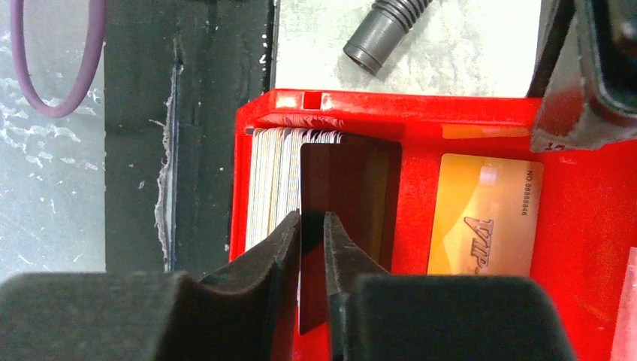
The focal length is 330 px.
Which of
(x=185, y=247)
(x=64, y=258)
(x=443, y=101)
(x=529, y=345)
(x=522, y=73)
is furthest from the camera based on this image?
(x=64, y=258)

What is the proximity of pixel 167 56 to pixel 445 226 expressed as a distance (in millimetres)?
208

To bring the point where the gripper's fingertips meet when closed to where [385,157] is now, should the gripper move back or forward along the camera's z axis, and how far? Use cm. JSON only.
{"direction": "forward", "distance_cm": 2.7}

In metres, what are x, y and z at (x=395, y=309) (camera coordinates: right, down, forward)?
(0.007, 0.012, 0.031)

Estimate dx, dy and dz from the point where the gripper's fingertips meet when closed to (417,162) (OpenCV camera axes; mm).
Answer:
(60, -29, 41)

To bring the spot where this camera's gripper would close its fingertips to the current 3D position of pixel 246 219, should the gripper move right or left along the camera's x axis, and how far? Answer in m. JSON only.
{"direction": "left", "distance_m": 0.034}

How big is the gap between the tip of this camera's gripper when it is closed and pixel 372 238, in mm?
43

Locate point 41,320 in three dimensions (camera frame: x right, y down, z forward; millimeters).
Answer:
(-27, 13, 30)

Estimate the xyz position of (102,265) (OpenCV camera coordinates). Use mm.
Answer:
(-168, 66, 244)

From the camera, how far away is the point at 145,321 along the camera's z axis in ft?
0.100

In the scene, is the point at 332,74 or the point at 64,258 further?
the point at 64,258

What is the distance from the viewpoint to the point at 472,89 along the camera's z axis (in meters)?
0.184

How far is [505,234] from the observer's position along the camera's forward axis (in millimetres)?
178

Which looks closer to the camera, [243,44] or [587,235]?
[587,235]

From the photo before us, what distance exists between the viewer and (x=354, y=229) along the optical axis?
16.2 cm

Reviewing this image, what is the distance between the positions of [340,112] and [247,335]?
0.292 feet

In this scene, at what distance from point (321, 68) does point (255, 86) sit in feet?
0.144

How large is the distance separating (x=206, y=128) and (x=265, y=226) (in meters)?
0.096

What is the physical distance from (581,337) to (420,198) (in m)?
0.094

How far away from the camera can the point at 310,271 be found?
0.141 m

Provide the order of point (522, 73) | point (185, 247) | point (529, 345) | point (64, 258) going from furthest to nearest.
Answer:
point (64, 258), point (185, 247), point (522, 73), point (529, 345)

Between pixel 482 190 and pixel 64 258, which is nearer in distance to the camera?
pixel 482 190

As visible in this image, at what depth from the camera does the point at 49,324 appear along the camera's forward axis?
0.030m

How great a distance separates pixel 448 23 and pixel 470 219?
112 mm

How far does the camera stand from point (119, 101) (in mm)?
227

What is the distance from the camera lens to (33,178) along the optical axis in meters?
0.251

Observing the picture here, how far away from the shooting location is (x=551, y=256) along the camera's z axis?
0.516 ft
